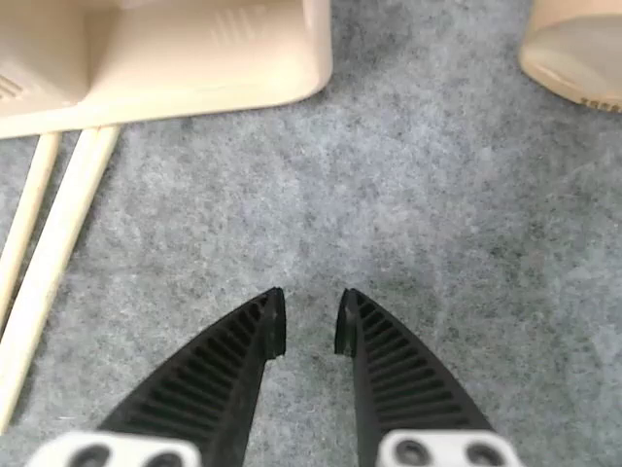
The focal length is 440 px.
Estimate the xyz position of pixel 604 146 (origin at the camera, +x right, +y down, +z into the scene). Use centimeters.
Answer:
(9.2, -2.8, 14.2)

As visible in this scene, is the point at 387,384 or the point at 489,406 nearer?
the point at 387,384

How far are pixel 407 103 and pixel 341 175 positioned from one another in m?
0.03

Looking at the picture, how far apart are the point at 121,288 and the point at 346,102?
9.5 centimetres

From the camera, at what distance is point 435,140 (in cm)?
14.4

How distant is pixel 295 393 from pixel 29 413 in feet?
0.28

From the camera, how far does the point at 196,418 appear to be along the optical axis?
80 millimetres

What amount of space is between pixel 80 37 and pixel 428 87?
0.12 m

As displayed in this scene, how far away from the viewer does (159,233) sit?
0.14 m

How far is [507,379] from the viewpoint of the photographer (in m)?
0.14

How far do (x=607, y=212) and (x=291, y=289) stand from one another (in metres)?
0.10

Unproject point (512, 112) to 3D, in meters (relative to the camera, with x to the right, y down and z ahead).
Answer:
(0.063, -0.040, 0.144)

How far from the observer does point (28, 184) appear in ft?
0.48

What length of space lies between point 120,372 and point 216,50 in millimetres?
110

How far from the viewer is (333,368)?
13.6cm

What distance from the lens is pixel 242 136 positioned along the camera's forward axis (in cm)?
14.6

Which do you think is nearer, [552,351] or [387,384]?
[387,384]

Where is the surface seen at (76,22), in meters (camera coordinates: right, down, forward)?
(-0.080, -0.070, 0.145)

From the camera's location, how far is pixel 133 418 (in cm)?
7.8

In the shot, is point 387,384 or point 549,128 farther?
point 549,128

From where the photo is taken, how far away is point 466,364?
13.5cm
